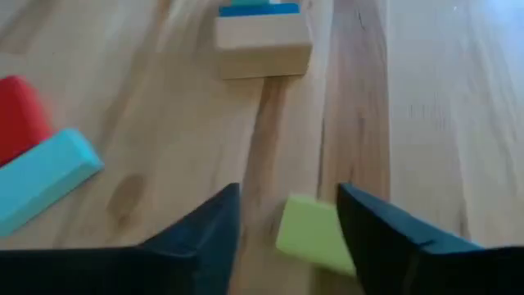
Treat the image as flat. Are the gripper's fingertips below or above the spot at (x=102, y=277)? The gripper's fingertips appear above the spot at (x=102, y=277) in the image.
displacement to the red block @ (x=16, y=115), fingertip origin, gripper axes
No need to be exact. Left 16 centimetres, up 2 centimetres, forward 6 centimetres.
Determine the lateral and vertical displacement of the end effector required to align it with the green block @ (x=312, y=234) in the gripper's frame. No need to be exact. Right 1 centimetre, down 3 centimetres.
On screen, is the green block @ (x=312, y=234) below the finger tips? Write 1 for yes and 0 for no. 1.
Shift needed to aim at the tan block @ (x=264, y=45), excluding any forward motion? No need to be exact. Left 1 centimetre, up 6 centimetres.
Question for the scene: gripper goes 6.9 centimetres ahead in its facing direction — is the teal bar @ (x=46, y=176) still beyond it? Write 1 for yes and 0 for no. 0
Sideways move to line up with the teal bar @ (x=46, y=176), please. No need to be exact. Left 13 centimetres.
